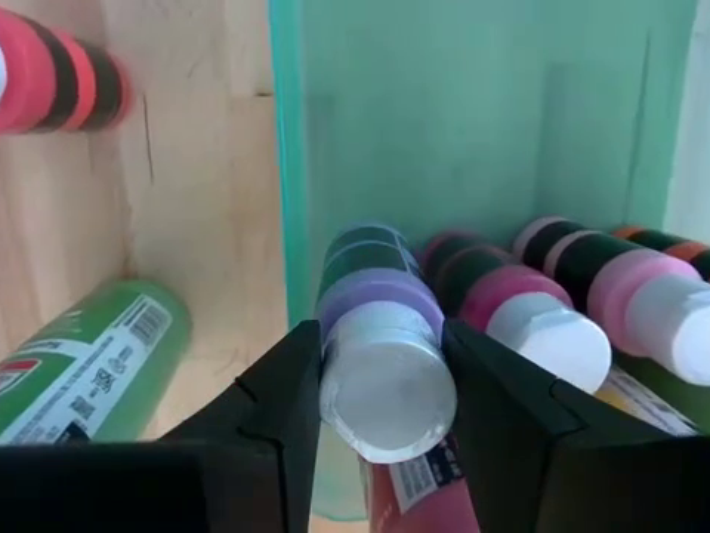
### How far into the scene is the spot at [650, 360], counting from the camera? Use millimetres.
approx. 160 mm

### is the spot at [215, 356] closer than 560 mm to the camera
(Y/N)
Y

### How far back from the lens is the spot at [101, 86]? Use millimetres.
approx. 161 mm

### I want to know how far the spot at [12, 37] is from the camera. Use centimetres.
approx. 12 cm

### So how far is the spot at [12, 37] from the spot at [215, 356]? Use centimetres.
approx. 15 cm

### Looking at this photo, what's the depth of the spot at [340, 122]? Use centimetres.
approx. 20 cm

